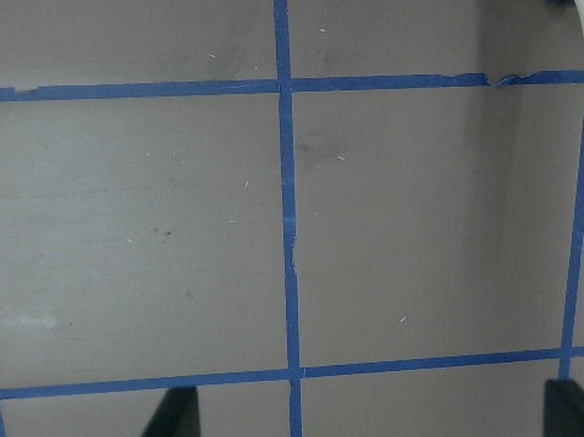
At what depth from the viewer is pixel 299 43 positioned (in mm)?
403

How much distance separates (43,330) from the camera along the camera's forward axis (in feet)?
1.511

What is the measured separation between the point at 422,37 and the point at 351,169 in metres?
0.110

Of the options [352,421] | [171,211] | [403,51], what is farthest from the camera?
[352,421]

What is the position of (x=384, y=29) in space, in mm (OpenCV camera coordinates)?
(67, -137, 402)

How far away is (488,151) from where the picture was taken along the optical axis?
432 millimetres

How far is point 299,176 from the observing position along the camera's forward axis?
0.432 m

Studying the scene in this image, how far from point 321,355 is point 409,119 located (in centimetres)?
20.8

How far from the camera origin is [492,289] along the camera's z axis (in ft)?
1.535

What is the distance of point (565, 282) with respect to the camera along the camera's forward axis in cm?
46.9

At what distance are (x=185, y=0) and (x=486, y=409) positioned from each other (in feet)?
1.379

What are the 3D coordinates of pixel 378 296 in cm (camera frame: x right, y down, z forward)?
(7.1, 6.3, 46.5)

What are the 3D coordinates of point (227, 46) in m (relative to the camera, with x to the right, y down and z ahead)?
(-0.046, -0.122, 0.402)

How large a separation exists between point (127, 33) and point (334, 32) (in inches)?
5.70

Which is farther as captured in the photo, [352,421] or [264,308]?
[352,421]

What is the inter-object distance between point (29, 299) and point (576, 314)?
44.7cm

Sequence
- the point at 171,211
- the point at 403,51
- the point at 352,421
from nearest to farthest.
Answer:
the point at 403,51
the point at 171,211
the point at 352,421

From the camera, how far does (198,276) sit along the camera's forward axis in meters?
0.453

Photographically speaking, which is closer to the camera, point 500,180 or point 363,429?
point 500,180

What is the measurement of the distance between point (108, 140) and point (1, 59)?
8.8 cm

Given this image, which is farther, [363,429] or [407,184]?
[363,429]

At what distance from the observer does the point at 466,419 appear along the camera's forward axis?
50.5 cm

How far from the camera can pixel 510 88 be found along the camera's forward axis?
418mm
